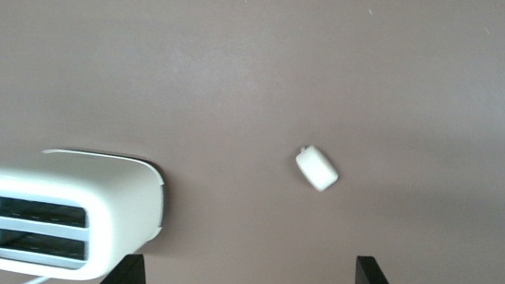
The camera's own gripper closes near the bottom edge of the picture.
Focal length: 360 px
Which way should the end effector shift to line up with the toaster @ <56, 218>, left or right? left
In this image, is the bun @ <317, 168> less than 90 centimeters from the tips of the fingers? yes
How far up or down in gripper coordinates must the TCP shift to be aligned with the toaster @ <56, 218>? down: 58 millimeters
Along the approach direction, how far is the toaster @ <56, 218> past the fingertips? roughly 279 millimeters
